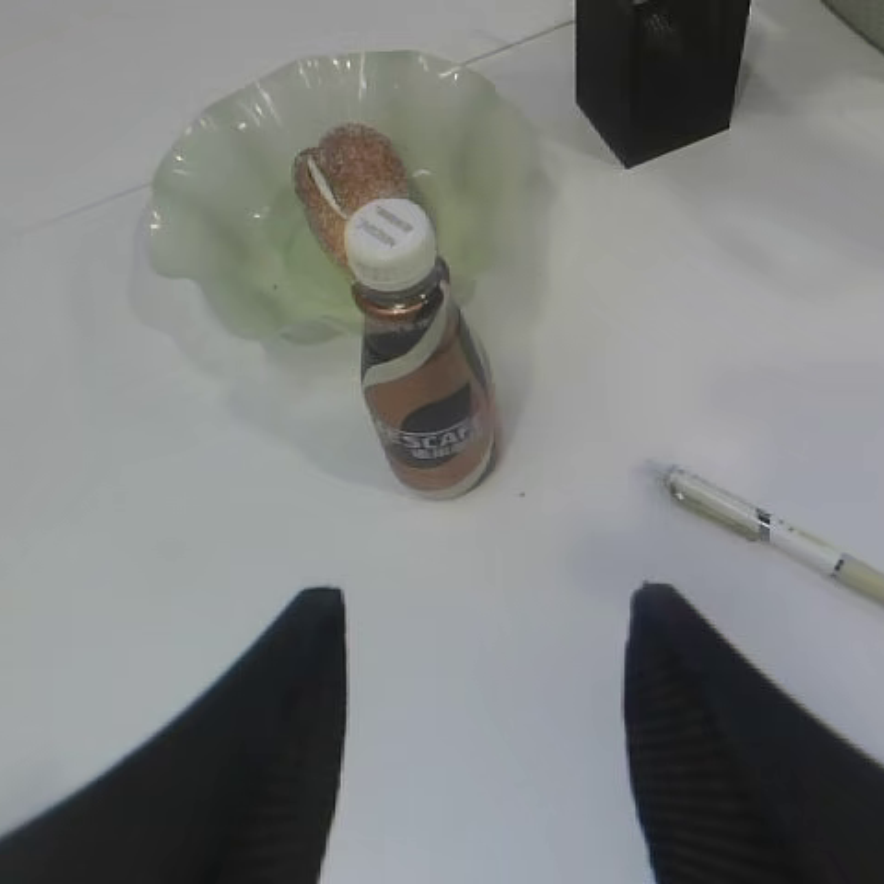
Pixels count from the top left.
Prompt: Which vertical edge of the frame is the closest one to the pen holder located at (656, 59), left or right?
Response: Right

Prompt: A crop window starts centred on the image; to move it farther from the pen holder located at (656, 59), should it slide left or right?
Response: Left

